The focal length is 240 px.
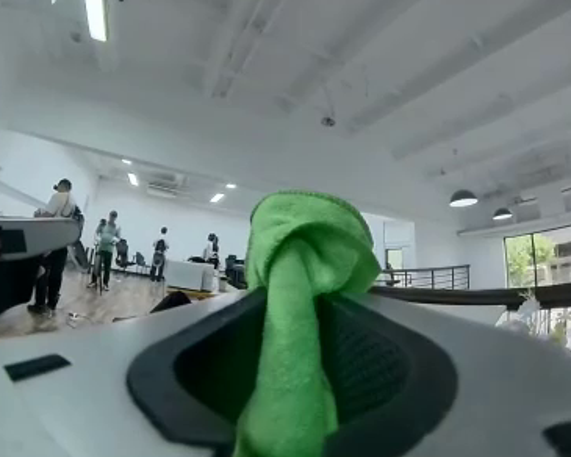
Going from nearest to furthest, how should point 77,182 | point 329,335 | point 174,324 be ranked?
1. point 174,324
2. point 329,335
3. point 77,182

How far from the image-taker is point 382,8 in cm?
161.1

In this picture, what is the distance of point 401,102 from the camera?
296.0cm

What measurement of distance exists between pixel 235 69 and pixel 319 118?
1750 mm

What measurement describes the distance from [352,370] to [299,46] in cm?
305.2

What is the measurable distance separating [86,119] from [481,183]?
24.566ft

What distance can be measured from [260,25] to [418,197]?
191.11 inches

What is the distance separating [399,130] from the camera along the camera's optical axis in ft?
12.183

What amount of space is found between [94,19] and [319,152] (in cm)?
365.9

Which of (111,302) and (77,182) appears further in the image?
(77,182)

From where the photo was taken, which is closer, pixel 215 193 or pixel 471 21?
pixel 471 21

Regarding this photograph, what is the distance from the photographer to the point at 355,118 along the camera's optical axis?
3.697 m

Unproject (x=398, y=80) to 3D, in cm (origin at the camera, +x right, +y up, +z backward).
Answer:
(160.8, 200.3, -264.1)

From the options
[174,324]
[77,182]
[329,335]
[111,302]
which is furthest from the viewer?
[77,182]

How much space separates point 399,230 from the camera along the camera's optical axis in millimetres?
5345

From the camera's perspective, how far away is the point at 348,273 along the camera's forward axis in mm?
108

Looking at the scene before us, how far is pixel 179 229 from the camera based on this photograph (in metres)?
5.117

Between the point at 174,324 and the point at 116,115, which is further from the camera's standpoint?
the point at 116,115

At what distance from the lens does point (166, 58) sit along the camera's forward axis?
2353 millimetres

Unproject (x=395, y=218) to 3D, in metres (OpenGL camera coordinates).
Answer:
(2.404, 0.158, -4.912)

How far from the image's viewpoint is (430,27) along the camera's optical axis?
1.716m

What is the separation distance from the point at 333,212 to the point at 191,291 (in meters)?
2.288

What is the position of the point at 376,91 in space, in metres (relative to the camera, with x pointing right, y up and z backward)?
(1.373, 1.985, -2.937)
